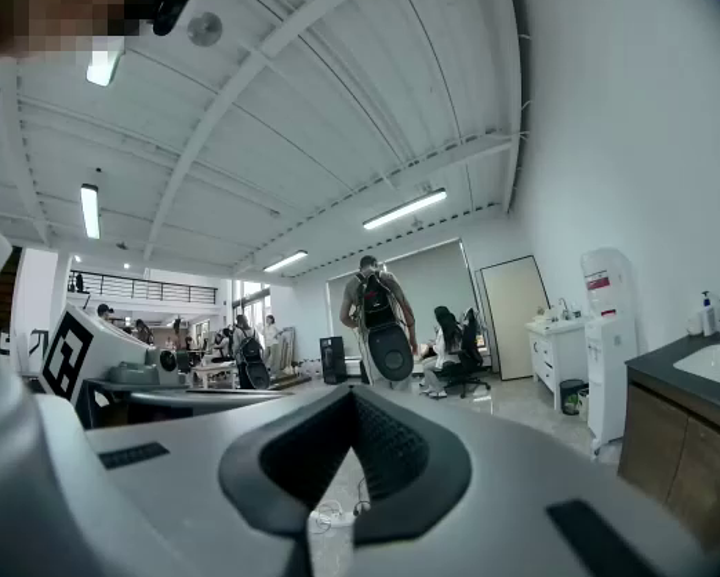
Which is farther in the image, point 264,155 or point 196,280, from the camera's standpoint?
point 196,280

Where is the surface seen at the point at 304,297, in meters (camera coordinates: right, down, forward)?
(-1.575, 0.261, 5.691)

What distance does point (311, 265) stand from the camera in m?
5.401

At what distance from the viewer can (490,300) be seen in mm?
3232

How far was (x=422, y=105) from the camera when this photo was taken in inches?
59.71

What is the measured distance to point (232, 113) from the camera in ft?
4.043

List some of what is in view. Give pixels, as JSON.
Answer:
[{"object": "standing person", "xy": [380, 318]}]

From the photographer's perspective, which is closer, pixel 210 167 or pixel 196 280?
pixel 210 167

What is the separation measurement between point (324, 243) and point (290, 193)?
68.45 inches

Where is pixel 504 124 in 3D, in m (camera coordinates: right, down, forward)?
(1.681, -1.845, 1.705)

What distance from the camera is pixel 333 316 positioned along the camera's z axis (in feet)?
17.203

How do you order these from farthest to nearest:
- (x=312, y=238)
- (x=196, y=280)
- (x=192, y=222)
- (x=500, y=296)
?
(x=196, y=280) > (x=312, y=238) > (x=500, y=296) > (x=192, y=222)

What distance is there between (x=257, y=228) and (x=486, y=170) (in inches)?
146.00

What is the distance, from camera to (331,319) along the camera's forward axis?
17.225 feet

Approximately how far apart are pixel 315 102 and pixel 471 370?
377.2 centimetres

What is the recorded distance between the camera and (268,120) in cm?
141.5

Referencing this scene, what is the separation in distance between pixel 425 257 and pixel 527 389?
123.45 inches

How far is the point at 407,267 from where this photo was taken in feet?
15.169
